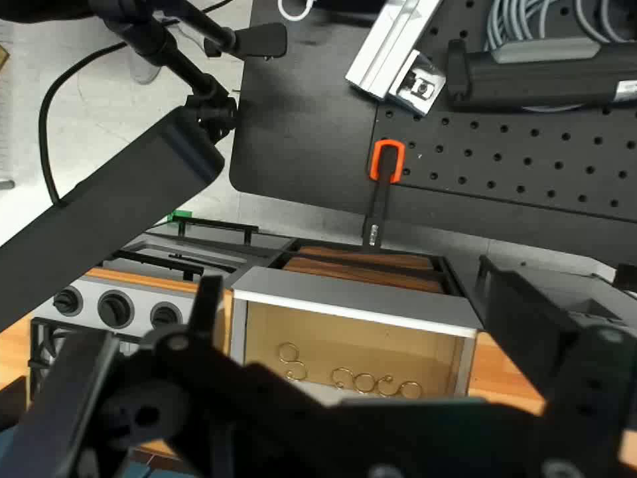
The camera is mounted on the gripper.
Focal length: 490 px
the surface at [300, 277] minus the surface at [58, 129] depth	-52.2 cm
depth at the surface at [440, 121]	46.9 cm
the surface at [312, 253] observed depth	110.5 cm
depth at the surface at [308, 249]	114.2 cm
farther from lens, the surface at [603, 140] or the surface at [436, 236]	the surface at [436, 236]
